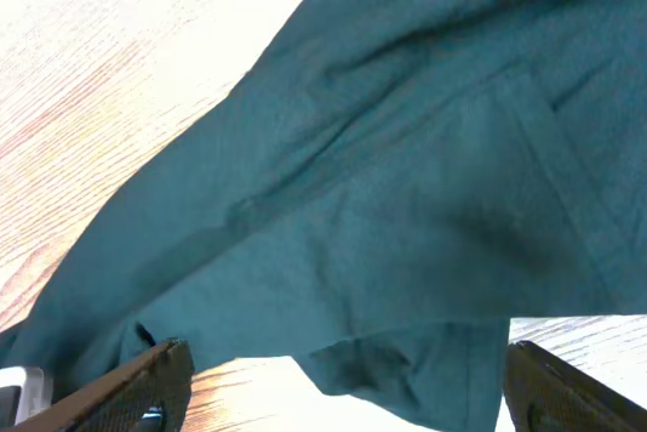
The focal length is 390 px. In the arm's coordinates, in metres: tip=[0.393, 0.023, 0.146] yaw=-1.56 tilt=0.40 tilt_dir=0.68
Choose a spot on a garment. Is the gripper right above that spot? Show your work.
Garment: pixel (421, 189)
Going straight down, the gripper lands at: (410, 246)
Error right in the picture: about 0.005 m
Error up in the picture: about 0.034 m
Picture right, in the arm's axes = (cos(yaw), sin(yaw)) = (cos(-1.56), sin(-1.56)) = (0.011, -1.000)
Picture up, in the arm's axes = (-sin(yaw), cos(yaw)) = (1.000, 0.011)
Move = error right * picture right + error up * picture up = 0.005 * (0.011, -1.000) + 0.034 * (1.000, 0.011) = (0.034, -0.005) m
New position = tip + move = (0.393, 0.023) + (0.034, -0.005) = (0.427, 0.018) m
Length of the move = sqrt(0.034^2 + (-0.005)^2) = 0.034 m
Lined up (within 0.02 m)? 0.034 >= 0.02, so no
